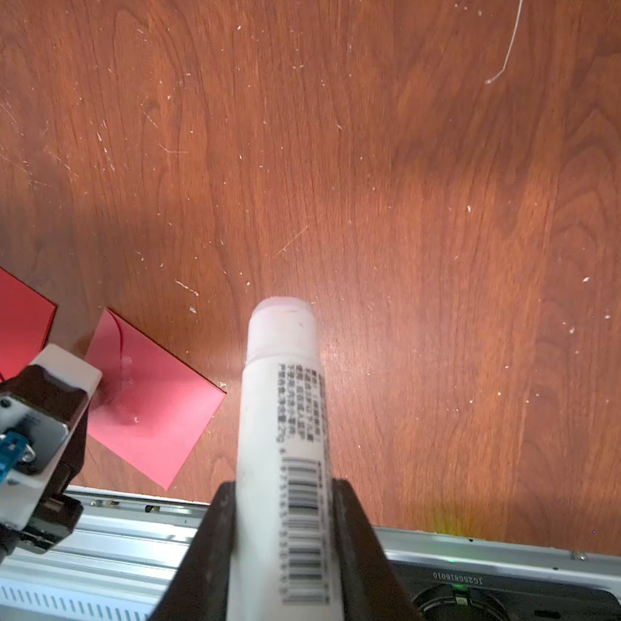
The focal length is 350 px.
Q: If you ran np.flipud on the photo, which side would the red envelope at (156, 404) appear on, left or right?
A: Left
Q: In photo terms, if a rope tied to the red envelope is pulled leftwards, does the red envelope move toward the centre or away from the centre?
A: Away from the centre
